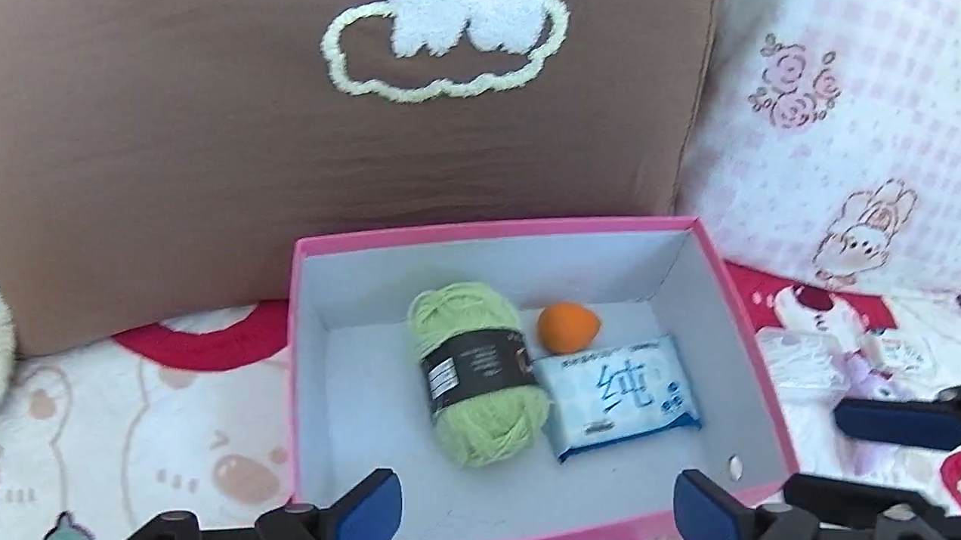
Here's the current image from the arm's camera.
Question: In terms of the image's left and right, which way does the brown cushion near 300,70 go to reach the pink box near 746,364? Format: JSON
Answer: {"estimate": "right"}

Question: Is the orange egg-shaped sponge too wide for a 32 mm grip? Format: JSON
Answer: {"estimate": true}

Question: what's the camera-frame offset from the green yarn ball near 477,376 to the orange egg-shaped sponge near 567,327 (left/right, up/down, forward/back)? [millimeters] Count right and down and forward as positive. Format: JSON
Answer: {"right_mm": 60, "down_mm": -33, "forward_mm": 76}

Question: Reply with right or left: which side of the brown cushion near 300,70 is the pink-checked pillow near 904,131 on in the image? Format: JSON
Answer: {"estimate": "right"}

